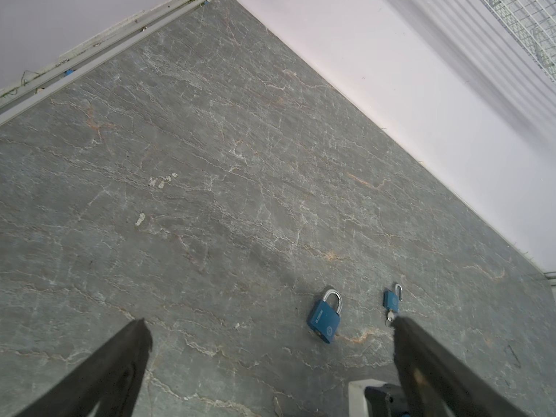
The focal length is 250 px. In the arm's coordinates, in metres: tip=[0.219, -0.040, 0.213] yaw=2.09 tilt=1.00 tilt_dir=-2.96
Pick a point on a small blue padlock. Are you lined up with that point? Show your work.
Small blue padlock: pixel (325, 319)
Spot straight below the gripper: (174, 330)
Gap right in the image ≈ 0.186 m
Gap up in the image ≈ 0.010 m
Image right, in the arm's axes = (cos(yaw), sin(yaw)) = (cos(2.09), sin(2.09)) = (-0.496, 0.868)
Image up, in the arm's axes = (-sin(yaw), cos(yaw)) = (-0.868, -0.496)
Move = gap right × image right + gap up × image up = 0.186 × (-0.496, 0.868) + 0.010 × (-0.868, -0.496) = (-0.101, 0.156) m
Target = tip + move = (0.219, -0.040) + (-0.101, 0.156) = (0.118, 0.116) m
Distance to move = √((-0.101)² + 0.156²) = 0.186 m
Lined up (within 0.02 m)? 0.186 ≥ 0.02, so no
